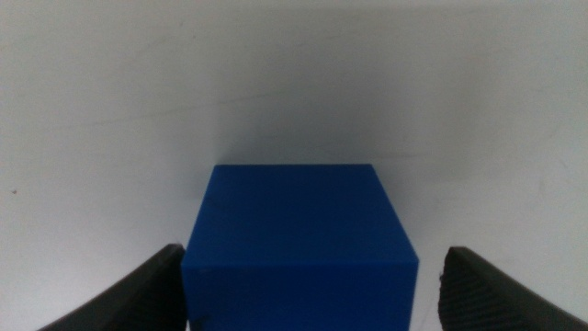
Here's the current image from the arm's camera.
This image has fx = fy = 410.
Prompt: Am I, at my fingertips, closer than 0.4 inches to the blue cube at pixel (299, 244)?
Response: No

